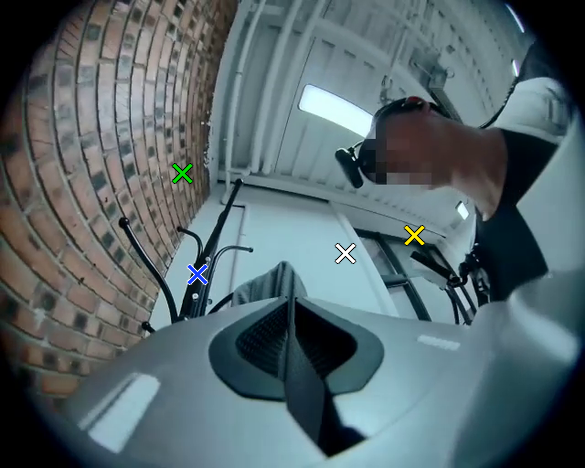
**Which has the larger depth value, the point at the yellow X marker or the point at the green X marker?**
the point at the yellow X marker

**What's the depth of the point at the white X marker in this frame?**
107.0 centimetres

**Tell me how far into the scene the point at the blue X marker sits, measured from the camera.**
25.5 centimetres

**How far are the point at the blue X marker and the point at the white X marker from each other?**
104.0 centimetres

